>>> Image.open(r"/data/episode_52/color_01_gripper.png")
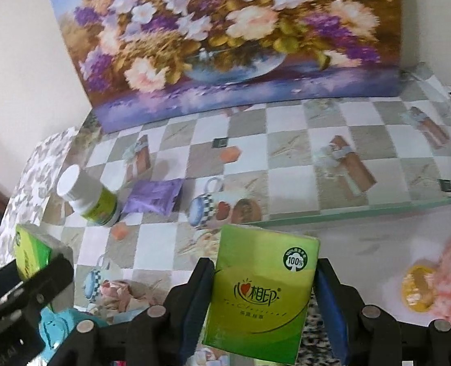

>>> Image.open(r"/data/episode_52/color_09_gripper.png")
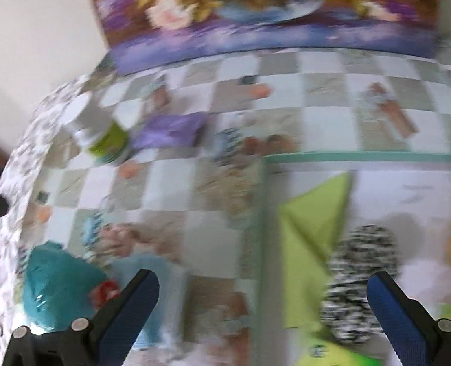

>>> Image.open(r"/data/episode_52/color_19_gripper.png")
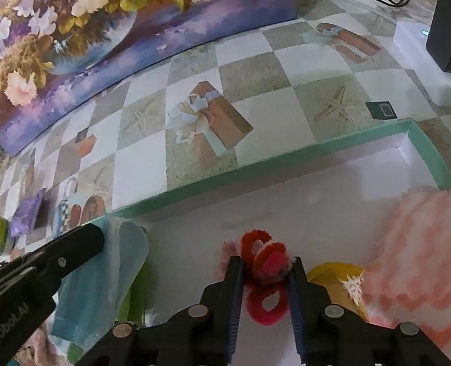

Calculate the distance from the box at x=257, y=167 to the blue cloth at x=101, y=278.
Around 12 centimetres, point to point.
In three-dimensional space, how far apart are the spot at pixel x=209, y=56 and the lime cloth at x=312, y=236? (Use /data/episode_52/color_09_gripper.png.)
The distance is about 36 centimetres.
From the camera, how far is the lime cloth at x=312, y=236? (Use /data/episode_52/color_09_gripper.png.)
Around 20 centimetres.
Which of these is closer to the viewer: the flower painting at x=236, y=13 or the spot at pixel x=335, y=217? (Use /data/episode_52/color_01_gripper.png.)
It's the spot at pixel x=335, y=217.
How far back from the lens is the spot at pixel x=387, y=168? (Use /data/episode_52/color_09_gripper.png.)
The spot at pixel x=387, y=168 sits about 22 centimetres away.
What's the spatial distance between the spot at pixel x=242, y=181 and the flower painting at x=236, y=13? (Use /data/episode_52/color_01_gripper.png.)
approx 26 centimetres
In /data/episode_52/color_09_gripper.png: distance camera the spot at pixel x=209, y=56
Somewhere near 40 centimetres.
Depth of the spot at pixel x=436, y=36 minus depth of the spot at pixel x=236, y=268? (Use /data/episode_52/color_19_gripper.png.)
The spot at pixel x=436, y=36 sits 3 centimetres further back.
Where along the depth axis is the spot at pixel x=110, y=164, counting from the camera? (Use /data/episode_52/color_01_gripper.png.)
It's about 45 centimetres away.
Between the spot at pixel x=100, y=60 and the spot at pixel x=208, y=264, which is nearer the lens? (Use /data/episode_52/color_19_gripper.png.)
The spot at pixel x=208, y=264 is in front.
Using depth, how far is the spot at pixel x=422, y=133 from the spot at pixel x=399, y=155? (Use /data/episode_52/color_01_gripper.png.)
Just about 7 centimetres.
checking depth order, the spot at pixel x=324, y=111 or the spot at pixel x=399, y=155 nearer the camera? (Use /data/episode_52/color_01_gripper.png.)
The spot at pixel x=399, y=155 is nearer the lens.
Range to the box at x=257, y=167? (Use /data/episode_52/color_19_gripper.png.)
Close to 16 centimetres.
